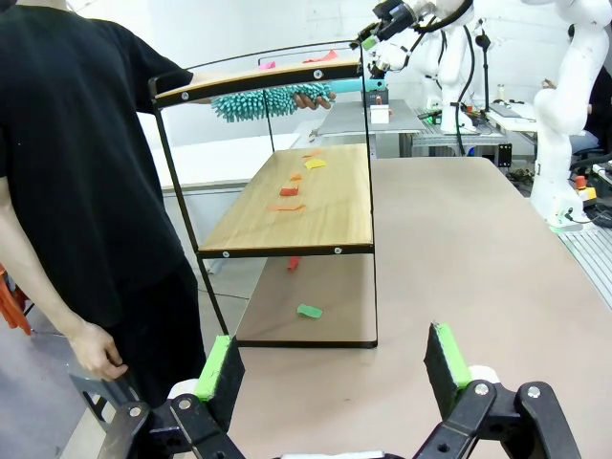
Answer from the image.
Pixel (370, 380) lies at roughly 38.8 cm from the camera.
From the viewpoint of this photo, pixel (212, 311) is 182.8 cm away.
Measured point to point, pixel (593, 200) and pixel (370, 380) are 104.1 cm apart.
The camera is separated from pixel (521, 330) by 41.0 cm.
